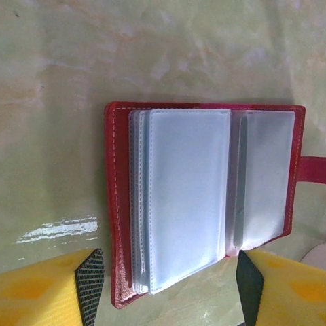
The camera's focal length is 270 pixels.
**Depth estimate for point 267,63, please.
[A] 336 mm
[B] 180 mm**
B

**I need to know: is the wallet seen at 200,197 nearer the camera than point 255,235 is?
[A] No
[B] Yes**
B

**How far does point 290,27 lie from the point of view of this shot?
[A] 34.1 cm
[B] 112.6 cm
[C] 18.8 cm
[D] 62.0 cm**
C

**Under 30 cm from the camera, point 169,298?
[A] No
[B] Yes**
B

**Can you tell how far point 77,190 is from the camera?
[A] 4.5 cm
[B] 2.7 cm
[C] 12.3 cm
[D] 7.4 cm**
C

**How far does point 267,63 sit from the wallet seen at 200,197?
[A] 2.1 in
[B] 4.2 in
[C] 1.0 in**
B

